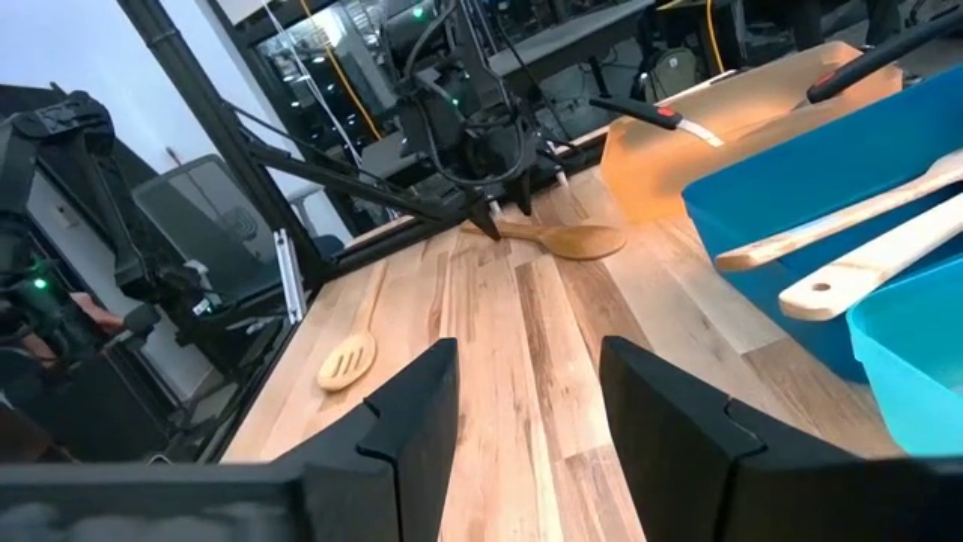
Does the end effector need a leftward or rightward shift to align with the wooden spatula at [754, 255]? Reply in plain English.
Relative to the end effector, the wooden spatula at [754, 255] falls on the right.
Distance from the jaw tips to the blue tray at [858, 157] along the approach axis? Reply in plain English.
Projected onto the approach axis, the distance from the fingertips to the blue tray at [858, 157] comes to 292 millimeters.
Determine if the end effector, advanced 300 millimeters along its pointing direction, would still be short of the wooden spatula at [754, 255].
no
